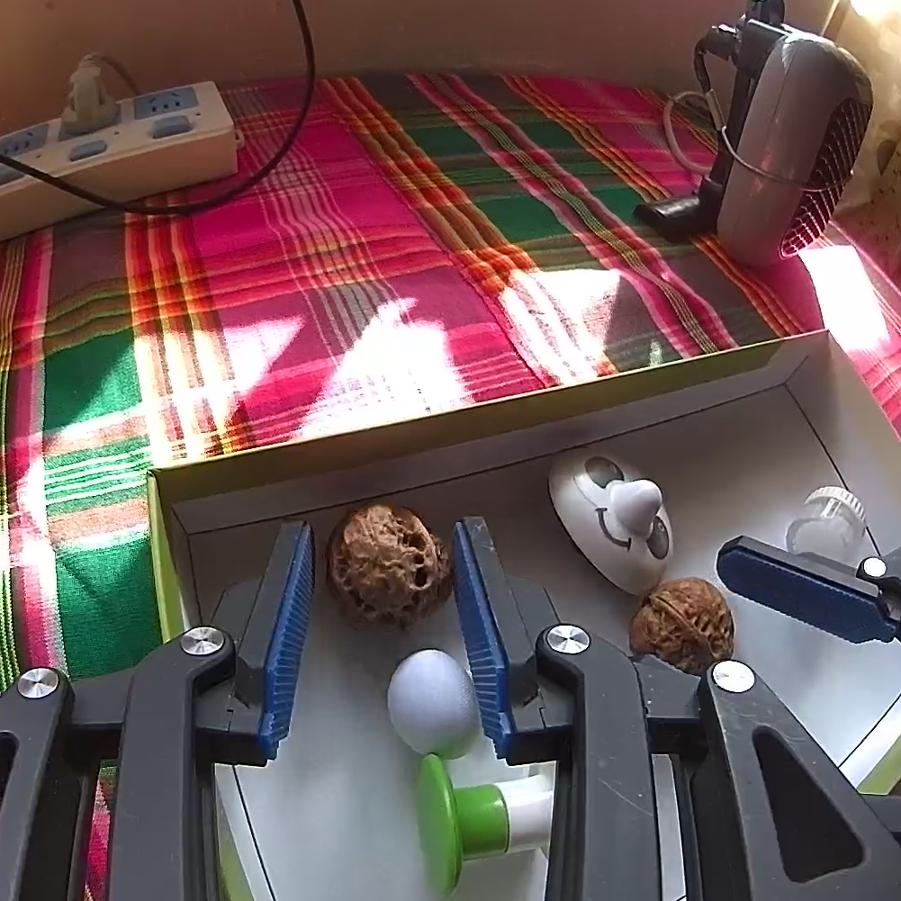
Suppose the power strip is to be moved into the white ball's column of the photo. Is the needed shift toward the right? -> Yes.
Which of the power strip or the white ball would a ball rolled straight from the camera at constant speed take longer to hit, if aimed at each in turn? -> The power strip.
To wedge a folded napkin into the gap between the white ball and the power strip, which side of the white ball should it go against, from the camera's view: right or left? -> Left.
